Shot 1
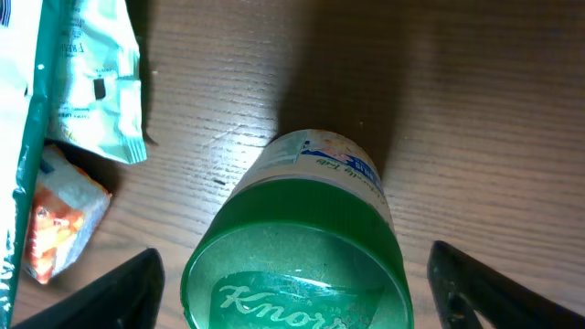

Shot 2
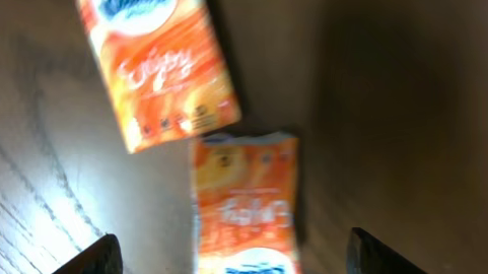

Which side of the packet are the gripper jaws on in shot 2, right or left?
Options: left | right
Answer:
right
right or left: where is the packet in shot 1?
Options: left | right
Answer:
left
